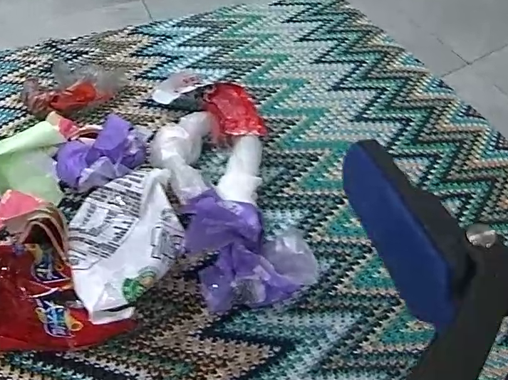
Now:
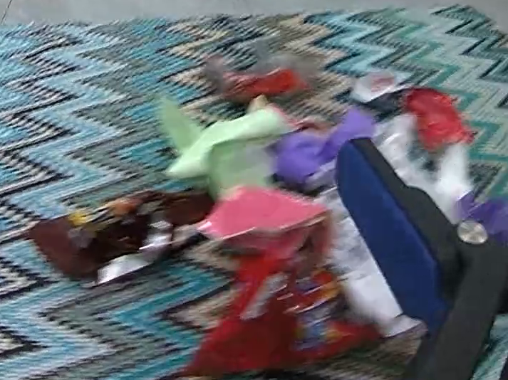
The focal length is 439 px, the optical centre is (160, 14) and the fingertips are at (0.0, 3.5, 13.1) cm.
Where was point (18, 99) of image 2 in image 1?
out of view
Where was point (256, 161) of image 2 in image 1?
[43, 169]
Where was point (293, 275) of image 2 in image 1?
[24, 265]
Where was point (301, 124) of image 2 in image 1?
[82, 132]
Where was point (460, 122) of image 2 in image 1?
[259, 114]
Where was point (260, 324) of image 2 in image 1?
[5, 307]
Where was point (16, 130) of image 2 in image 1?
out of view
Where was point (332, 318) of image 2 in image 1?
[66, 306]
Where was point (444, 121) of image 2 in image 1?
[240, 114]
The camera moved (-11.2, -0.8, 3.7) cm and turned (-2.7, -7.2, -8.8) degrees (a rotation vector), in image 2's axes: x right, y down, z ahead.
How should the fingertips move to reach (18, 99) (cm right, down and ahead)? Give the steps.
In image 1: out of view, so can't triangulate
Depth by eye: about 31.7 cm
Right of the camera: about -10.8 cm
Down from the camera: about 6.4 cm
From the fingertips = (right, down, depth) - fingertips = (-10.8, 6.4, 31.7) - (0.0, 3.5, 13.1) = (-10.8, 2.9, 18.6) cm
Between the fingers? no
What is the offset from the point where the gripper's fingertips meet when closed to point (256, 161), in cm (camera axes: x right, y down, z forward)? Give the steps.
In image 1: (43, 169)
Lens distortion: too large to triangulate
Depth by eye: about 25.0 cm
Right of the camera: about 5.8 cm
Down from the camera: about 8.9 cm
From the fingertips = (right, down, depth) - fingertips = (5.8, 8.9, 25.0) - (0.0, 3.5, 13.1) = (5.8, 5.4, 11.9) cm
Between the fingers? no
